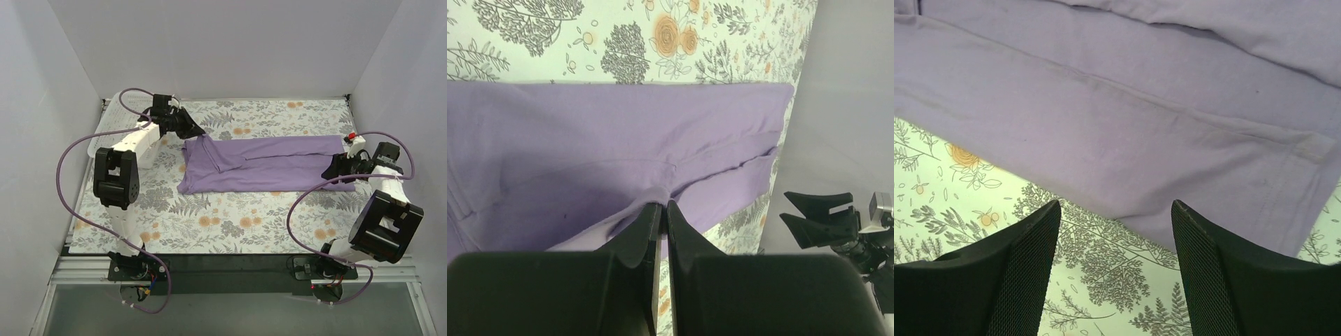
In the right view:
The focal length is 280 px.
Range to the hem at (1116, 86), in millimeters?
230 mm
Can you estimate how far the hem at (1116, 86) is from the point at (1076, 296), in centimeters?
18.5 cm
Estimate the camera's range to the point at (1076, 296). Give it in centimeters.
24.2 cm
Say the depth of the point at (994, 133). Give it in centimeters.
25.3 cm
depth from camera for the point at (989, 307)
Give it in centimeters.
6.9 cm
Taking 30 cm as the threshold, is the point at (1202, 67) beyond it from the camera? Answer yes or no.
no
